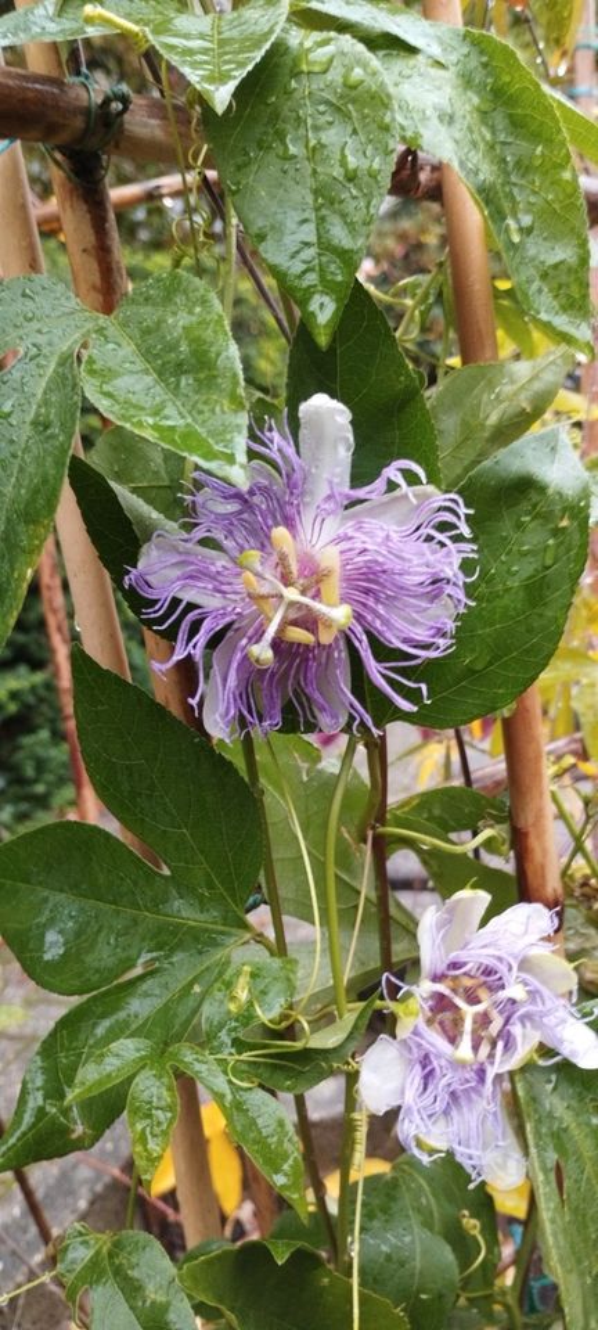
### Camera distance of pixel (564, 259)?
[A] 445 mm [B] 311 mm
B

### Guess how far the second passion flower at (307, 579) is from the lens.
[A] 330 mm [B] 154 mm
A

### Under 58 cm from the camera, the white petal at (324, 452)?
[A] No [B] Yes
B

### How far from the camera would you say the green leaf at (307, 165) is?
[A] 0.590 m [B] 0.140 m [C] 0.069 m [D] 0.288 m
D

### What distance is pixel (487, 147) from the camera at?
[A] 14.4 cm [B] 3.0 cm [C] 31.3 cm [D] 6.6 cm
C

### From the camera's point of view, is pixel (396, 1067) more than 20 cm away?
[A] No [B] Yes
B

